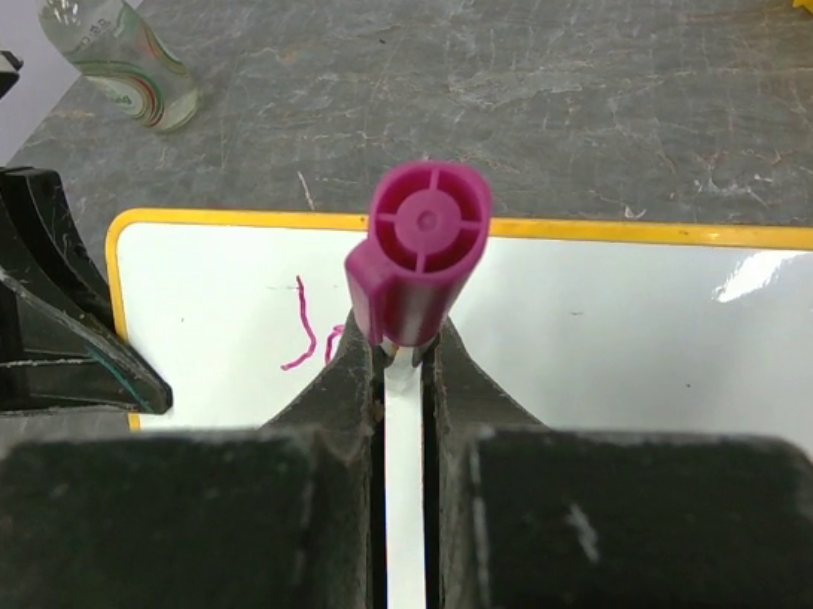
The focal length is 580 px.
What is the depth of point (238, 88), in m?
0.520
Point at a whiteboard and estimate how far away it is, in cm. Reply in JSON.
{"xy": [755, 334], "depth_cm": 16.7}
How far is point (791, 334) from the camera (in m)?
0.164
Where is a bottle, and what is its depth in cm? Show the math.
Position in the image: (97, 32)
Opposite edges: (69, 61), (127, 3)
Size in pixels = sqrt((127 - 69)^2 + (61 - 3)^2) = 82 px
Real size ≈ 6.4 cm
Depth = focal length * real size / size in pixels = 580 * 6.4 / 82 = 45.3 cm
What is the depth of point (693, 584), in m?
0.032
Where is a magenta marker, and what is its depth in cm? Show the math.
Position in the image: (419, 255)
Opposite edges: (368, 234), (468, 276)
Size in pixels = sqrt((468 - 368)^2 + (276 - 234)^2) = 108 px
Real size ≈ 1.2 cm
Depth = focal length * real size / size in pixels = 580 * 1.2 / 108 = 6.4 cm
